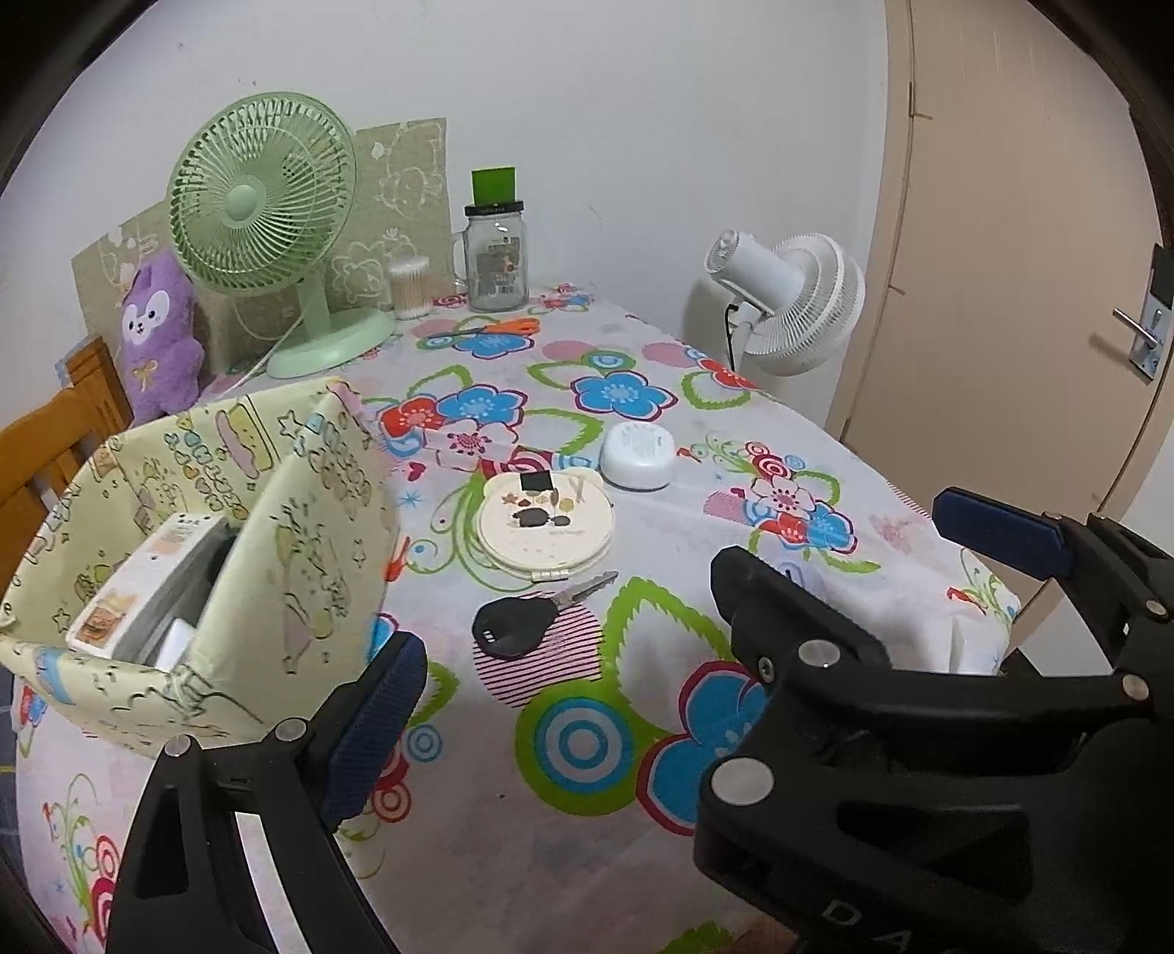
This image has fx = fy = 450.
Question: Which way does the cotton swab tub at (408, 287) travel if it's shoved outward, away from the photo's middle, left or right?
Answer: left

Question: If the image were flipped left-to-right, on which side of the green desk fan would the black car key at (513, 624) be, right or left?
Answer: left

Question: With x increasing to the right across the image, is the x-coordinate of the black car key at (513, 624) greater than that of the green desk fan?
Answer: yes

